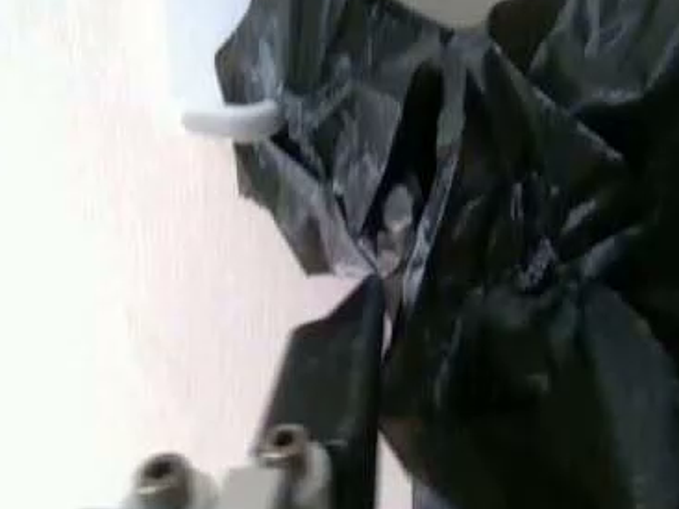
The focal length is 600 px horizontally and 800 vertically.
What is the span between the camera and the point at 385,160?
0.432ft

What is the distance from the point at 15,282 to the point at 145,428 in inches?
2.72

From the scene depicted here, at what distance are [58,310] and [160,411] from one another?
51mm

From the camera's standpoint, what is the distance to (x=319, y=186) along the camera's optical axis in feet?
0.481

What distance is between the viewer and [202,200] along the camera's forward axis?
0.213m

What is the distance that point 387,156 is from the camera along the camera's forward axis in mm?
132

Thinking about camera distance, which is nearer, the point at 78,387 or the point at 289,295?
the point at 289,295

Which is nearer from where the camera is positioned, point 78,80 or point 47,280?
point 78,80

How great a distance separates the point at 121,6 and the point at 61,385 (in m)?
0.146

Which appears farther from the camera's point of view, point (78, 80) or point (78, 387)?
point (78, 387)

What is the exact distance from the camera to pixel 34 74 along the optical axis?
0.215m

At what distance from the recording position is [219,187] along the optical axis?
0.209 meters

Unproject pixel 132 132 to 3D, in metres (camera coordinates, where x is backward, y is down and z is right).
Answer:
(-0.211, -0.030, -0.068)

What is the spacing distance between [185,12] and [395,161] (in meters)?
0.088

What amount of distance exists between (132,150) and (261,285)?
0.179ft

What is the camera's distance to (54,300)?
0.260 m

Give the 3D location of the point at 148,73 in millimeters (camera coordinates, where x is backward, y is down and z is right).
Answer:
(-200, -42, -59)

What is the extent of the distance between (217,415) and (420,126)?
0.163 meters

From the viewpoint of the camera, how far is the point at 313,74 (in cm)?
14.4

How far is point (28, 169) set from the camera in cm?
23.3

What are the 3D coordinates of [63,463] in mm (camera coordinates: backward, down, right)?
(-310, 78, -136)

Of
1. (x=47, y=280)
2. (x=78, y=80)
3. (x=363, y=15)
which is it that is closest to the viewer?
(x=363, y=15)

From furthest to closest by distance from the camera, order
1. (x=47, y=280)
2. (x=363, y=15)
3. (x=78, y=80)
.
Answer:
(x=47, y=280) → (x=78, y=80) → (x=363, y=15)
